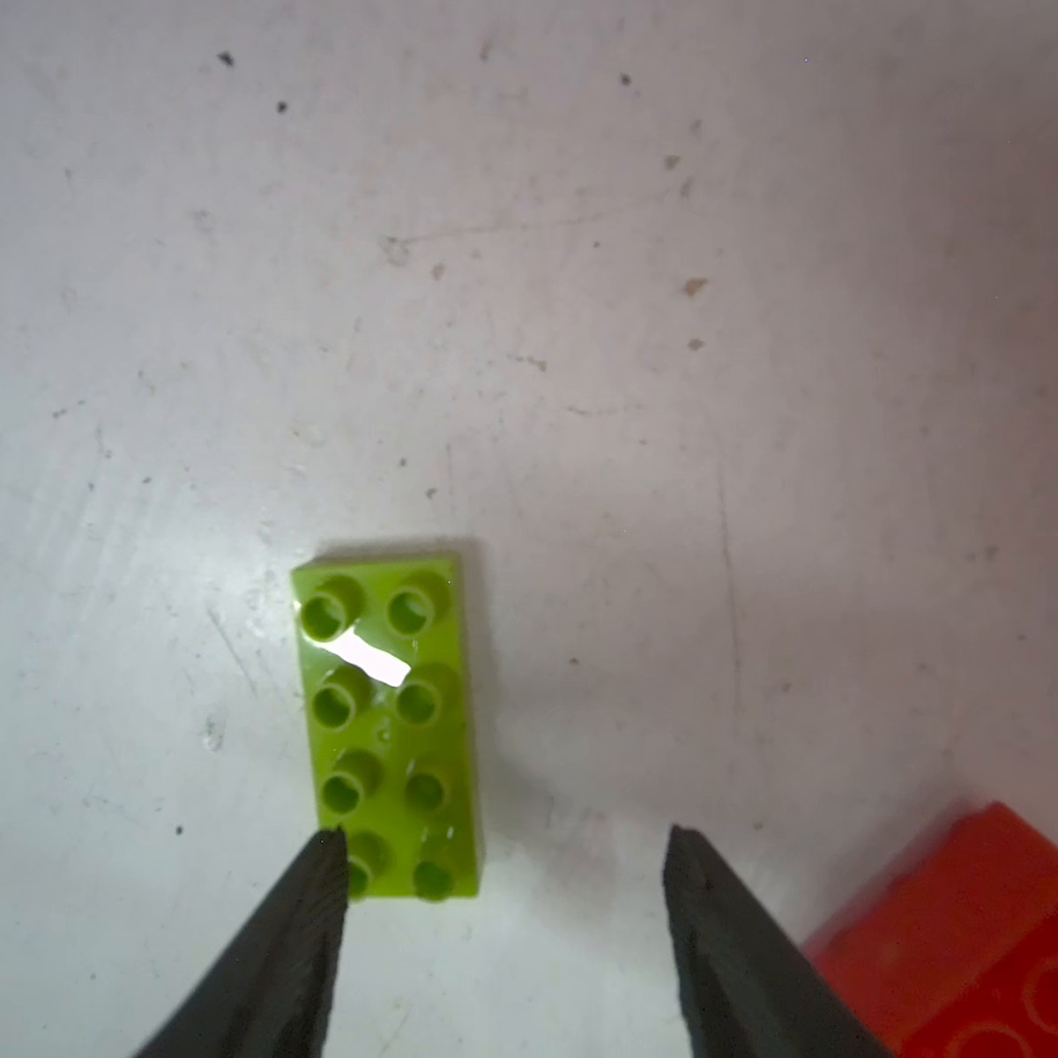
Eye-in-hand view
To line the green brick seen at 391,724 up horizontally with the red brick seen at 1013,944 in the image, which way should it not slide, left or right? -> left
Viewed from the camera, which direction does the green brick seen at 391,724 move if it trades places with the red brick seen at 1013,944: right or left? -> right
